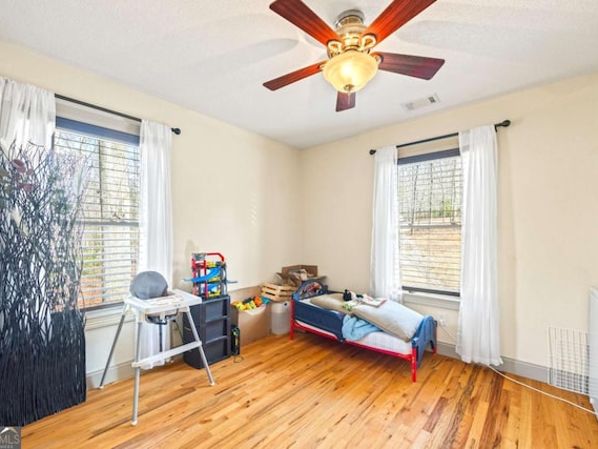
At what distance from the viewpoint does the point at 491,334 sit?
8.39ft

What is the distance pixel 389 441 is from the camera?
173 cm

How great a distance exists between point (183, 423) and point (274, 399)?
66 cm

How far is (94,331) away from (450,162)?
3695 mm

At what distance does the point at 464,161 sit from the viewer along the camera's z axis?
277 cm

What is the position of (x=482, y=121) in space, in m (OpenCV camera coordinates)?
(1.77, -0.99, 2.74)

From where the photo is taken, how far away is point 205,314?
2.63m

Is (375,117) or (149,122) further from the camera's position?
(375,117)

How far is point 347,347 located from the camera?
3.11 m

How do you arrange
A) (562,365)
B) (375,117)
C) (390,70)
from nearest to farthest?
(390,70) → (562,365) → (375,117)

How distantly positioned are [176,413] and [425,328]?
2.18 meters

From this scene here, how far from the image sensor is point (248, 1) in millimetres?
1511

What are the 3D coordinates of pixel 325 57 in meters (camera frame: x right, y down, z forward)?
(0.19, -1.23, 2.05)

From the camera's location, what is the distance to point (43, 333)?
183 cm

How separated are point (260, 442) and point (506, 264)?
2.51 m

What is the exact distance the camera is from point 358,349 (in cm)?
306

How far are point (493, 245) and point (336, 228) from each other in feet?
5.75

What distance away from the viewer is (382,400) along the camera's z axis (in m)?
2.16

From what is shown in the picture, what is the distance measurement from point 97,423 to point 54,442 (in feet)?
0.74

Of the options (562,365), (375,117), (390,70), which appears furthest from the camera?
(375,117)

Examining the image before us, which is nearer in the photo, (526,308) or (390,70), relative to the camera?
(390,70)

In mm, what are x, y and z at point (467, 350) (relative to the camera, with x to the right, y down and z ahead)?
(1577, 1188, 2669)
